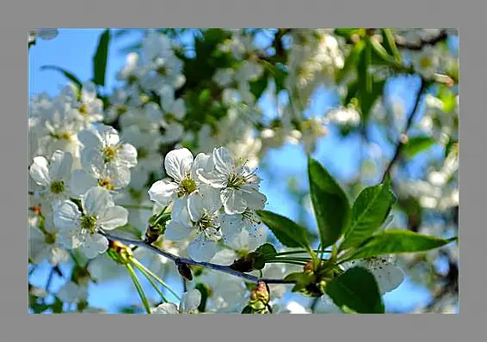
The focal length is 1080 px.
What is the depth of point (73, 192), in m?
0.512
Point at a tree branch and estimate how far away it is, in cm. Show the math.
Location: (196, 264)
Opposite edges: (100, 233), (292, 283)
Size in the image = sqrt((292 - 100)^2 + (283 - 233)^2) = 198 px
True size ≈ 8.5 cm
Distance from the camera = focal length * true size / size in the image = 1080 * 8.5 / 198 = 46.4 cm
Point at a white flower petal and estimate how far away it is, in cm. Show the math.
Location: (178, 163)
Opposite edges: (174, 179), (183, 148)
Size in the image = sqrt((183 - 174)^2 + (179 - 148)^2) = 32 px
True size ≈ 1.4 cm
Distance from the camera = focal length * true size / size in the image = 1080 * 1.4 / 32 = 47.2 cm
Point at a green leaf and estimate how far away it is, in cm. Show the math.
Location: (397, 243)
Opposite edges: (347, 258), (456, 238)
Size in the image = sqrt((456 - 347)^2 + (258 - 238)^2) = 111 px
True size ≈ 4.5 cm
Distance from the camera = focal length * true size / size in the image = 1080 * 4.5 / 111 = 43.8 cm
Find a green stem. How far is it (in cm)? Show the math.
Location: (298, 252)
Opposite edges: (275, 254), (330, 251)
Size in the image = sqrt((330 - 275)^2 + (254 - 251)^2) = 55 px
True size ≈ 2.3 cm
Distance from the camera = focal length * true size / size in the image = 1080 * 2.3 / 55 = 45.2 cm
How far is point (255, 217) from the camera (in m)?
0.458
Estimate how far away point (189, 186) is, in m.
0.465
